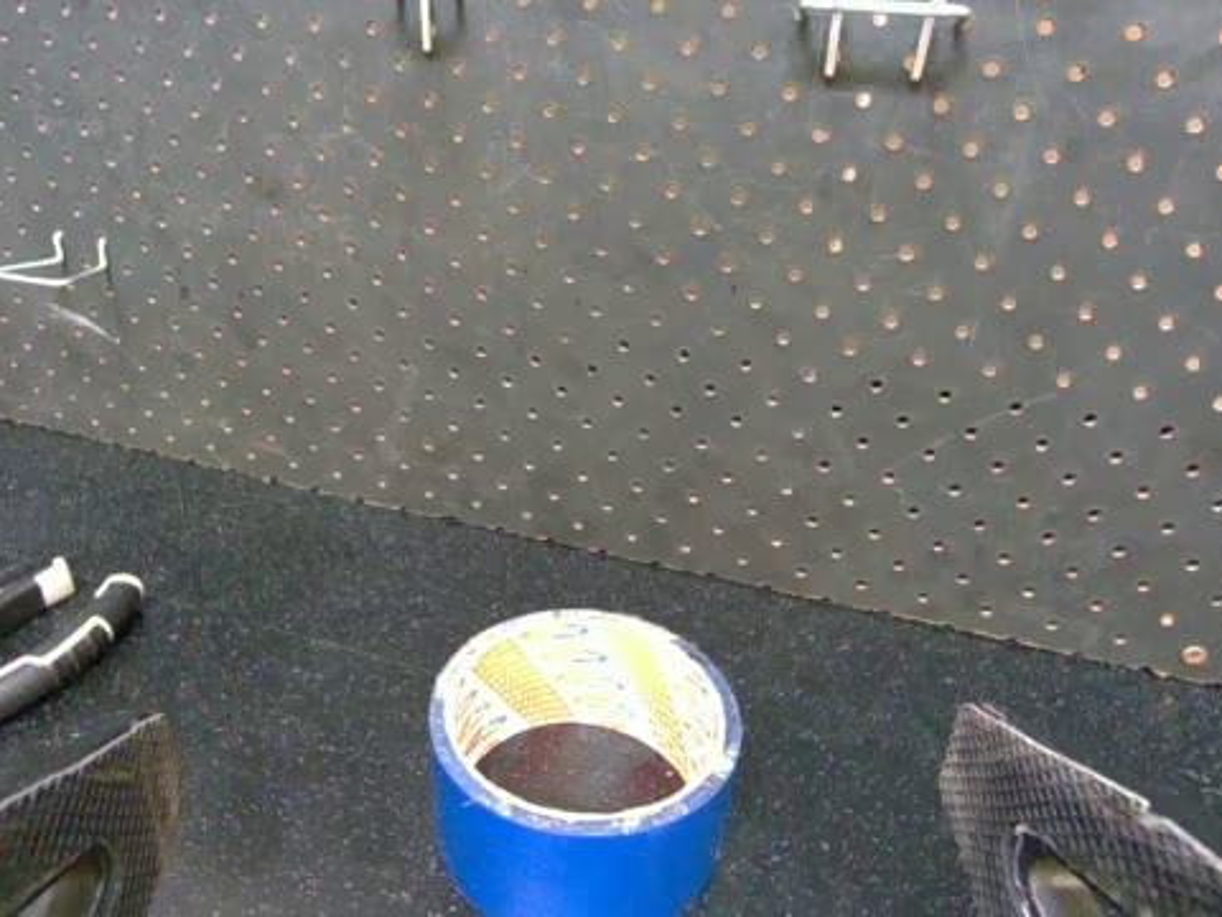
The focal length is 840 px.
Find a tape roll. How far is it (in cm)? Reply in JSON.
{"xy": [563, 844], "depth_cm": 20.9}
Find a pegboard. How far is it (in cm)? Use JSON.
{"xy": [877, 342], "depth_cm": 32.3}
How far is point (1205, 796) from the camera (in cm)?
28.9
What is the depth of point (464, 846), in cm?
23.3
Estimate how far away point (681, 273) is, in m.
0.34
